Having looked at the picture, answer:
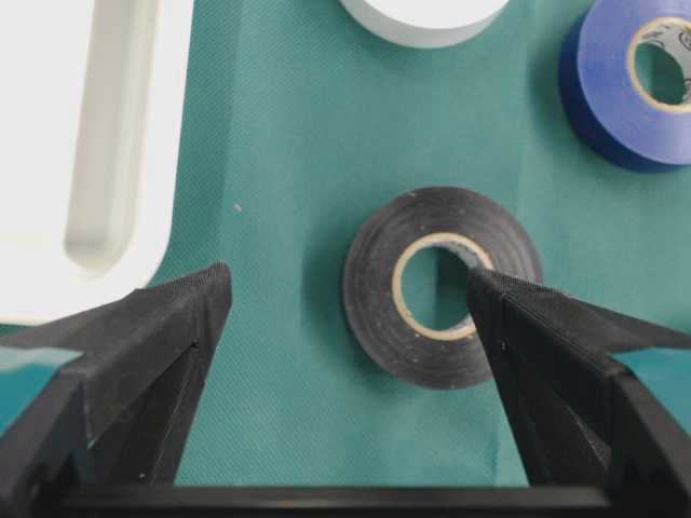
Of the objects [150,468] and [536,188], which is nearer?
[150,468]

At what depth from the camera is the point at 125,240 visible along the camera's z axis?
21.6cm

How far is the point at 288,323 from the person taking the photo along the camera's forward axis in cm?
24.6

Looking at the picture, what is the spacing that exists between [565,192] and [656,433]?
0.192 metres

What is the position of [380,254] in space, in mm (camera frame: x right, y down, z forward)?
(16, 0, 236)

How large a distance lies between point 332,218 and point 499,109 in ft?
0.256

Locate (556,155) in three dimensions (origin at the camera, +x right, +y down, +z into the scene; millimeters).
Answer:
(86, -38, 264)

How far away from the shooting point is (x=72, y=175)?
24.1cm

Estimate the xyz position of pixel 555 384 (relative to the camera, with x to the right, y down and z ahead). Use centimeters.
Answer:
(3.6, 2.1, 11.0)

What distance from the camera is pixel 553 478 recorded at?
0.121 m

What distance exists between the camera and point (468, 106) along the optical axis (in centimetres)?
26.3

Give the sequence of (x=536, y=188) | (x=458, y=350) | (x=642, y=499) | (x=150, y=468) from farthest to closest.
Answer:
(x=536, y=188)
(x=458, y=350)
(x=150, y=468)
(x=642, y=499)

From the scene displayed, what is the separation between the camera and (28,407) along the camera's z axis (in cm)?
8.7

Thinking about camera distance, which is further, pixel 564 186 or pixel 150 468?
pixel 564 186

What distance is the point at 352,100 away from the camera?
258 millimetres

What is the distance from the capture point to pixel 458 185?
25.9 cm

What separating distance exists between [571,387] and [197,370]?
8.5cm

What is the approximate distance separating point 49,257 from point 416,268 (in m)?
0.130

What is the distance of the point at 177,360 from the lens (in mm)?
143

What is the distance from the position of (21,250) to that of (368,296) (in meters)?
0.121

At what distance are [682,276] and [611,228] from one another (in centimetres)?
3.4

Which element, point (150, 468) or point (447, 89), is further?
point (447, 89)

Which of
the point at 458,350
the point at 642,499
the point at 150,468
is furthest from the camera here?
the point at 458,350
